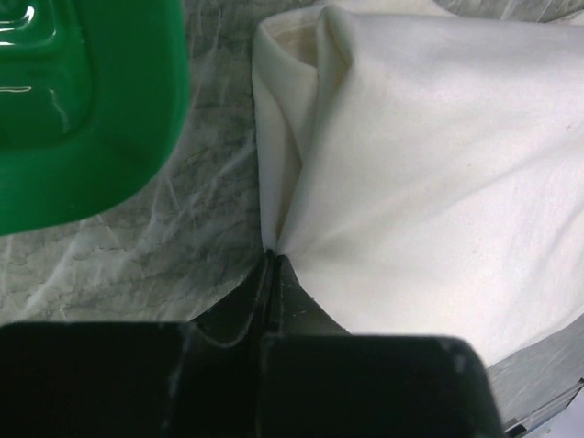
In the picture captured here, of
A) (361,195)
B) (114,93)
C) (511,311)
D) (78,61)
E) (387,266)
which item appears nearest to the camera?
(114,93)

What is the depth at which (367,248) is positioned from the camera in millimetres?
148

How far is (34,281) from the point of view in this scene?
0.369ft

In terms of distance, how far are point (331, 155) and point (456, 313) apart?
4.80 inches

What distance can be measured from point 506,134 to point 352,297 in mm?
90

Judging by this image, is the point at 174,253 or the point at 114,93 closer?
the point at 114,93

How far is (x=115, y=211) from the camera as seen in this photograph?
0.114 metres

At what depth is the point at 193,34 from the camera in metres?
0.100

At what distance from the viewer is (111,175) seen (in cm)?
4.9

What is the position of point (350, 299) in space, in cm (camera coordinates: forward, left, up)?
(16.2, -2.6, -3.6)

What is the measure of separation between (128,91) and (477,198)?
14.8 centimetres

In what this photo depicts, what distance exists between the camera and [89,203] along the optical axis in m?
0.049

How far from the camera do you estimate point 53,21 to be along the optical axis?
81 millimetres

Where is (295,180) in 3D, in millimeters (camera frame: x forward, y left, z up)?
(127, -1, 14)

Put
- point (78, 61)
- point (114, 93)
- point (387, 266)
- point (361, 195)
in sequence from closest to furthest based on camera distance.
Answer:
point (114, 93)
point (78, 61)
point (361, 195)
point (387, 266)

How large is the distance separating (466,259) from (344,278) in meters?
0.061

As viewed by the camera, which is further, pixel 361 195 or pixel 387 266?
pixel 387 266

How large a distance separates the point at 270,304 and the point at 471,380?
6.6cm

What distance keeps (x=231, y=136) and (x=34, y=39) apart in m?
0.056

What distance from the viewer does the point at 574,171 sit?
0.168 metres

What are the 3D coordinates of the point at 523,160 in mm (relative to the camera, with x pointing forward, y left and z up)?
(147, -96, 24)

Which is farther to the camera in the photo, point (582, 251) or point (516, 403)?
point (516, 403)

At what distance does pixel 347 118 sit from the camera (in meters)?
0.111
